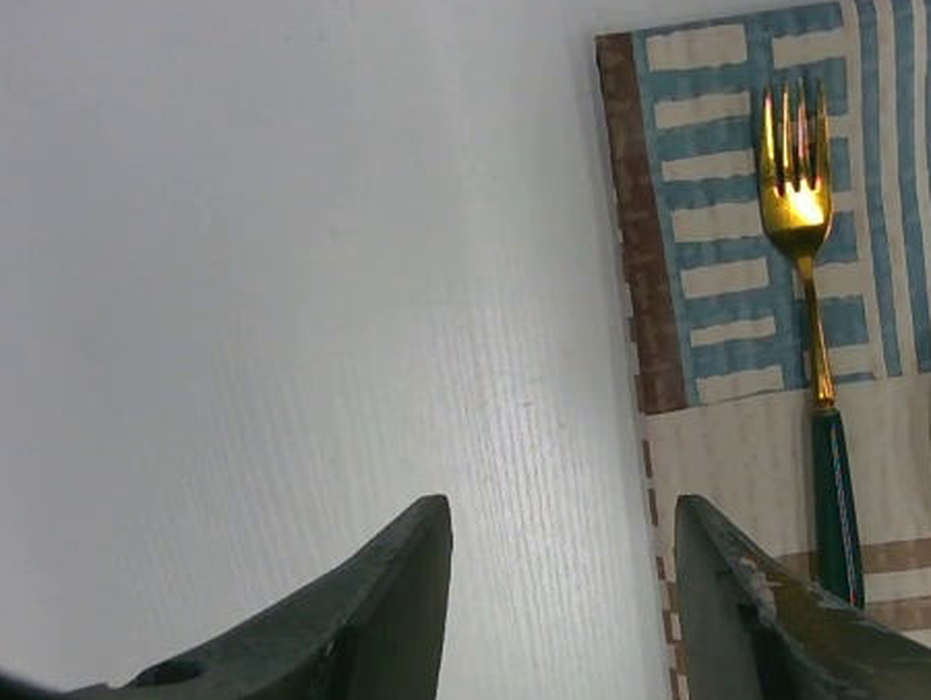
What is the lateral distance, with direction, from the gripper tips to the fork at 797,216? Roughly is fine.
right by 81 millimetres
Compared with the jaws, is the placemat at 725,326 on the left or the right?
right
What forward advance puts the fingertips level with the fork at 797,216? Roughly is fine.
about 144 millimetres
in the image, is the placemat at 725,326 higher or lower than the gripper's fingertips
higher
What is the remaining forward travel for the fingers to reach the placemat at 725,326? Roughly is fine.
about 121 millimetres
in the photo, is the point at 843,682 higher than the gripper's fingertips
no
